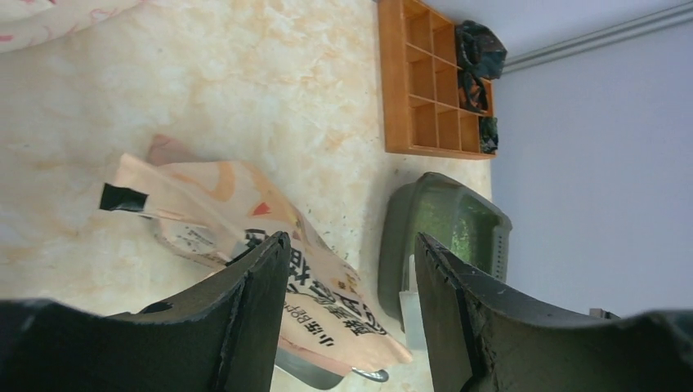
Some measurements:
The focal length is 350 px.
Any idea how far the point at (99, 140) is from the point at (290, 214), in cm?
18.2
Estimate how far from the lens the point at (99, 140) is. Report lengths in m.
0.309
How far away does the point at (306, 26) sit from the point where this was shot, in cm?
48.5
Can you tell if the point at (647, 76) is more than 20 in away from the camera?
yep
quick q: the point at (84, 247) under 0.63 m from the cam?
yep
